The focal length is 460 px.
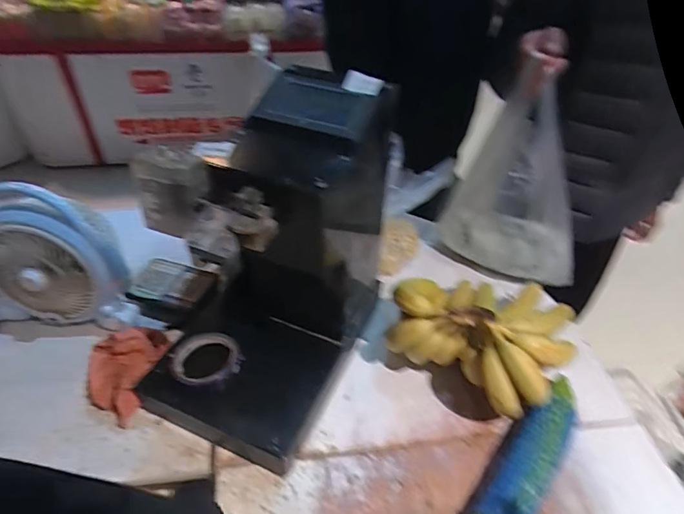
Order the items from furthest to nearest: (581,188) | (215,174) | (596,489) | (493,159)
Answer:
1. (581,188)
2. (493,159)
3. (596,489)
4. (215,174)

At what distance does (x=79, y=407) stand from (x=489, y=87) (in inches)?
41.30

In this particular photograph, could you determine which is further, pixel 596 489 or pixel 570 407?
pixel 570 407

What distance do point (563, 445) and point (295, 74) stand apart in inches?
23.26

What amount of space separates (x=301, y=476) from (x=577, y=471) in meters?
0.374

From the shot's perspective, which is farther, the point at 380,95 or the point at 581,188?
the point at 581,188

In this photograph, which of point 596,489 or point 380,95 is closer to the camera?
point 380,95

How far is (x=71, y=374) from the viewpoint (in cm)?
73.4

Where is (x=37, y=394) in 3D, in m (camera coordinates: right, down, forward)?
(-0.474, 0.214, 0.715)

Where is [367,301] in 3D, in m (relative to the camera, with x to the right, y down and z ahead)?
(0.043, 0.075, 0.780)

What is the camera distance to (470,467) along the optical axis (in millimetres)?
628

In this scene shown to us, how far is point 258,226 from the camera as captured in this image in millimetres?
469

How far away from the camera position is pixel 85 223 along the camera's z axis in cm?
69.8

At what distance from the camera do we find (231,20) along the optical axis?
1.878 meters

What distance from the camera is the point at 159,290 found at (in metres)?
0.812

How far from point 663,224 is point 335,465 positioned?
0.961 metres

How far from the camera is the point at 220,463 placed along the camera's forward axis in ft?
2.080

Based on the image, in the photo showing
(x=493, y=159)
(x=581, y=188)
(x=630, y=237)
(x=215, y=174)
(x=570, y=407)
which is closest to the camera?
(x=215, y=174)

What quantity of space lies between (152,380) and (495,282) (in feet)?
1.985

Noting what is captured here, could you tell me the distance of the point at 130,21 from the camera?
2.064 metres

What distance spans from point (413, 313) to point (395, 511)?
0.255 meters

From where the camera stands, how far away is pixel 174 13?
191.0 cm

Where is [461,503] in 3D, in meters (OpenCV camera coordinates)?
(0.155, 0.319, 0.596)
